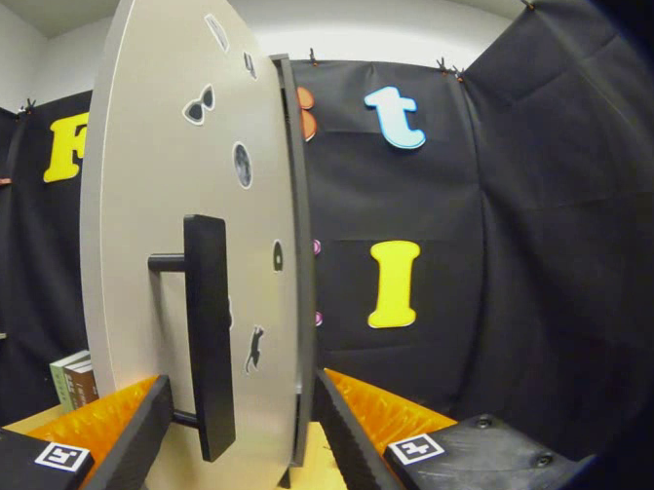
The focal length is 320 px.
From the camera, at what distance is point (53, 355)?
0.76m

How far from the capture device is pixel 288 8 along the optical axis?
3.435 feet

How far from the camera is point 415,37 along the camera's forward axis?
1.08 metres

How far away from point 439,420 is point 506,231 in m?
1.02

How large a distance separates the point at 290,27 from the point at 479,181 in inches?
39.31

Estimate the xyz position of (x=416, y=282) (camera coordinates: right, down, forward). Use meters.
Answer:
(0.279, 0.126, 0.946)

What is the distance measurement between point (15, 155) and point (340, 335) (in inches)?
56.71

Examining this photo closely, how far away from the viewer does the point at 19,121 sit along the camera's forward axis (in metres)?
0.76

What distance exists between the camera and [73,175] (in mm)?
808

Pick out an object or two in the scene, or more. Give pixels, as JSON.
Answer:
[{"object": "cabinet door", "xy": [153, 203]}]

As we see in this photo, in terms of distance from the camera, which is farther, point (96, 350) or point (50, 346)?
point (50, 346)

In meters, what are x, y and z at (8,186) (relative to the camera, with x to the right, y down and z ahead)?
(-1.166, -0.267, 0.729)

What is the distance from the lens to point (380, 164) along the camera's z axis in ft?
3.12

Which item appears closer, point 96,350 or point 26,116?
point 96,350

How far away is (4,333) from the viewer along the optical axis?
2.186ft

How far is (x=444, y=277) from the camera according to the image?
0.95 meters

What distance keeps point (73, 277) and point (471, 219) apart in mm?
1330
